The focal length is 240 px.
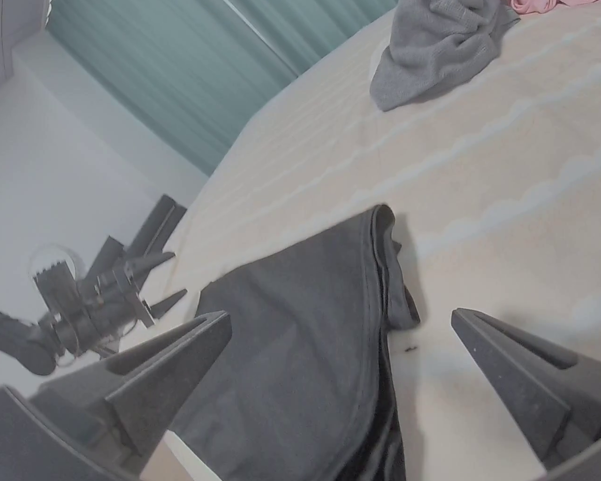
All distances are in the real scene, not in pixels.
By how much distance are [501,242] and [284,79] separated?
174.5 cm

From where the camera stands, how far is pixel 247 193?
523 millimetres

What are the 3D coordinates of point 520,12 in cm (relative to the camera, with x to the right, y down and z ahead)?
(28.6, -29.1, 14.8)

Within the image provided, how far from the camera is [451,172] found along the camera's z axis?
0.16 m

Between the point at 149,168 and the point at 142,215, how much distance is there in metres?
0.50

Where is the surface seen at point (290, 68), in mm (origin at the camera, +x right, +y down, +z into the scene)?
(-96, -1121, 1365)

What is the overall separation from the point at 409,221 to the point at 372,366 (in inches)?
4.21

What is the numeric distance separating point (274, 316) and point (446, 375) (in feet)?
0.47

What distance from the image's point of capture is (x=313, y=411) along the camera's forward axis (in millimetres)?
138

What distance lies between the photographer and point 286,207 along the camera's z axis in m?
0.35

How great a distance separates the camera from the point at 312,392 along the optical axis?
146mm

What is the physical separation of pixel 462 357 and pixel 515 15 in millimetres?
399

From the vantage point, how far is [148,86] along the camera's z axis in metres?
1.74

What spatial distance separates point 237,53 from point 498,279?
1874 millimetres

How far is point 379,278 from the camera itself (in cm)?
15.4

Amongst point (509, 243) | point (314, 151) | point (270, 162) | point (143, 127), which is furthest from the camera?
point (143, 127)

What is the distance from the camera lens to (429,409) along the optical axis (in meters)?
0.11

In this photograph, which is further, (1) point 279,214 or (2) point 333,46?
(2) point 333,46

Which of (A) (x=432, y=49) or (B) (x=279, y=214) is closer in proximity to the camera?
(A) (x=432, y=49)

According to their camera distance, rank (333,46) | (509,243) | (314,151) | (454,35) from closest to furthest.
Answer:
(509,243) < (454,35) < (314,151) < (333,46)

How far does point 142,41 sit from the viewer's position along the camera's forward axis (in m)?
1.36

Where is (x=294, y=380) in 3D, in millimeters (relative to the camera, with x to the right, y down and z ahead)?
(-6, 97, 162)

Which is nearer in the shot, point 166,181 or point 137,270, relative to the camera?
point 137,270
